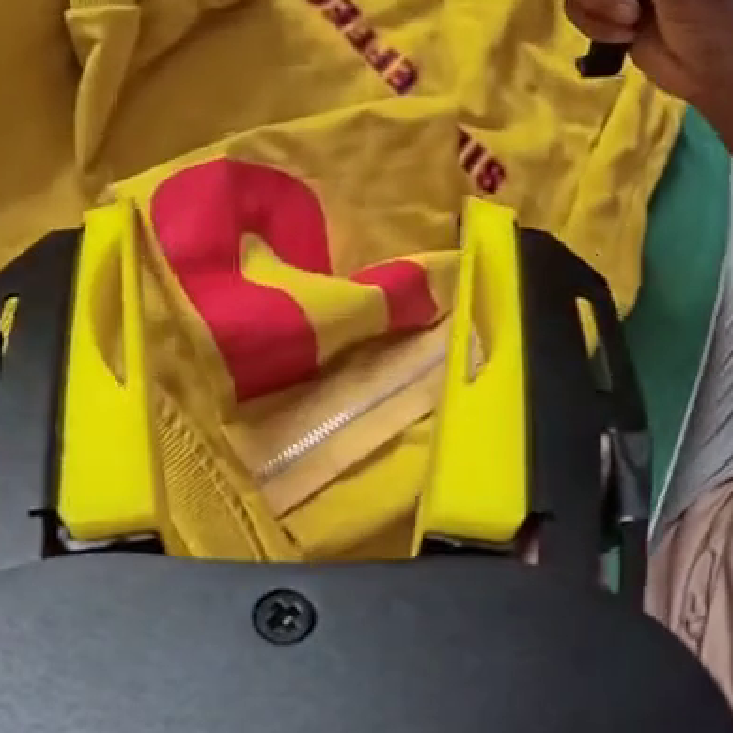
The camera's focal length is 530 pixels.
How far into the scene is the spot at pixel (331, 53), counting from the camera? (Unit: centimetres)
29.5
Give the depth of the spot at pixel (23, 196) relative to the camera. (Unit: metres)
0.208
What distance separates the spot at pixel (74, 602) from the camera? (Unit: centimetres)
5.3
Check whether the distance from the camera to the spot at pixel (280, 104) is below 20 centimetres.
no
